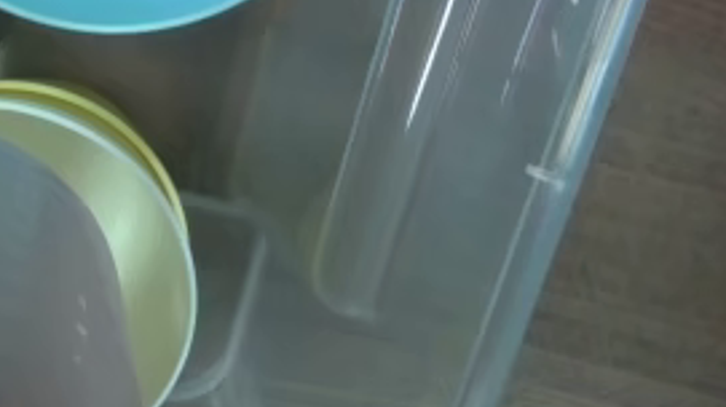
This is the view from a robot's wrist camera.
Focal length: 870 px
Give the 3D distance separating the spot at column 403, row 290 and the spot at column 349, row 153.
(A) 0.03 meters (B) 0.05 meters
B
the depth at the spot at column 403, row 290?
(A) 0.44 meters (B) 0.20 meters (C) 0.64 meters (D) 0.30 meters
D
From where the camera sits, does the spot at column 711, row 274 lie nearer than the spot at column 349, row 153?
(A) Yes (B) No
B
